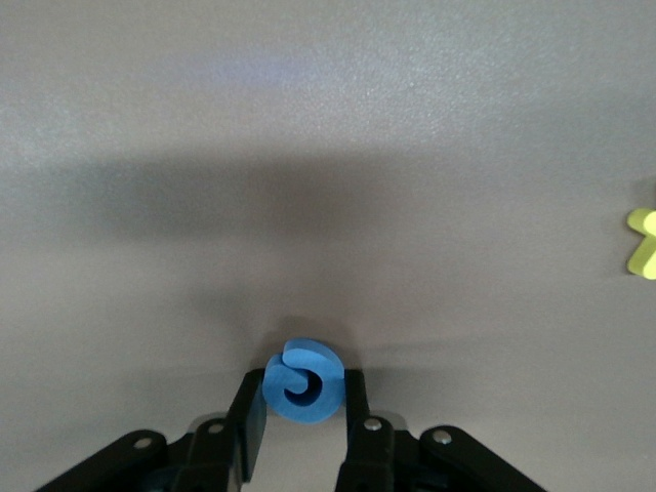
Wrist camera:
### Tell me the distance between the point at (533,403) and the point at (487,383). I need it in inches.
Straight-line distance, the point at (533,403) to the point at (487,383): 0.8 inches.

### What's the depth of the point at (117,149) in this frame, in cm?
The distance from the camera to the point at (117,149) is 13.4 centimeters.

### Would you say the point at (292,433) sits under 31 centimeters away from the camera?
Yes.

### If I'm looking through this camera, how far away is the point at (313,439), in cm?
The point at (313,439) lies at roughly 16.3 centimeters from the camera.

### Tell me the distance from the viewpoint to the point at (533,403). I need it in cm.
The point at (533,403) is at a depth of 15.8 centimeters.

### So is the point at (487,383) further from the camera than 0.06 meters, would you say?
Yes.

